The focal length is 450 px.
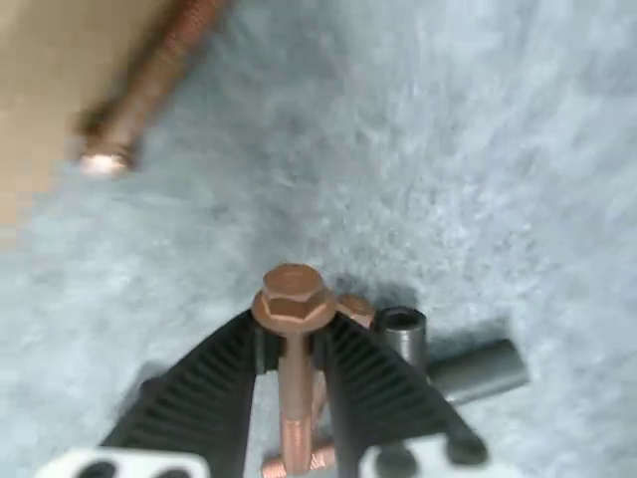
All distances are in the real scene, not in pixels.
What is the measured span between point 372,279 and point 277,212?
0.142ft

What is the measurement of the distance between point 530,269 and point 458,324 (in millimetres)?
33

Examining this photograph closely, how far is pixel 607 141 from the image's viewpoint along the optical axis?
5.77 inches

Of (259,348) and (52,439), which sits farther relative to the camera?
(52,439)

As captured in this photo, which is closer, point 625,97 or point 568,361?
point 625,97

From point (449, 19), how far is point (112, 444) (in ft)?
0.445

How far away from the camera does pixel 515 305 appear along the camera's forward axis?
0.169 m

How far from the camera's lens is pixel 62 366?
0.594 ft

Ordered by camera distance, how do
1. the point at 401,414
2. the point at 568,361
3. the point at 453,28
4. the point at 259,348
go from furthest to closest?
1. the point at 568,361
2. the point at 453,28
3. the point at 259,348
4. the point at 401,414

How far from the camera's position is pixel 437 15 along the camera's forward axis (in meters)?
0.132

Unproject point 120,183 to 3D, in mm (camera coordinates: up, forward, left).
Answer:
(19, 154, 67)

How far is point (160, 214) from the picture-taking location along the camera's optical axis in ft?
0.517

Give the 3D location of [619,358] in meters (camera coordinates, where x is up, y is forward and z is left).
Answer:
(-0.047, 0.177, -0.119)

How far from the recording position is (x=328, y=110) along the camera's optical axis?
143 mm

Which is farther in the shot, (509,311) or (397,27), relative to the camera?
(509,311)

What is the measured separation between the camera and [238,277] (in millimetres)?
166

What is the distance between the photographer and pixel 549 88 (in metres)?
0.140

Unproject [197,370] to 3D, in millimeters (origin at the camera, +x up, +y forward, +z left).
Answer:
(-29, 98, 26)

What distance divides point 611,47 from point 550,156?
36 millimetres

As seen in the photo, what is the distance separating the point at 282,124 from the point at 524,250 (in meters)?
0.096

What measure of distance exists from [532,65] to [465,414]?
0.136 metres

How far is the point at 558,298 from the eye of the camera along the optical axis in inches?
6.62

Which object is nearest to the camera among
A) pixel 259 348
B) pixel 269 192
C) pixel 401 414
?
pixel 401 414
